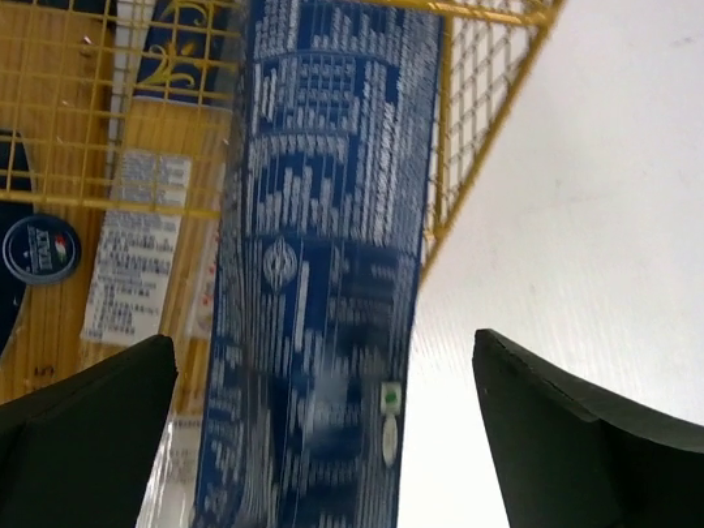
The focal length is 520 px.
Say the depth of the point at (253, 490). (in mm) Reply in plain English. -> The depth of the point at (253, 490) is 148 mm.
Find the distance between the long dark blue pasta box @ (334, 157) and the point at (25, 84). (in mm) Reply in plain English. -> The Euclidean distance from the long dark blue pasta box @ (334, 157) to the point at (25, 84) measures 170 mm.
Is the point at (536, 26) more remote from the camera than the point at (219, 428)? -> no
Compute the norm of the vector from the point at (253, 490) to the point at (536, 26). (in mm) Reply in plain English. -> In the real scene, the point at (253, 490) and the point at (536, 26) are separated by 152 mm, point to point.
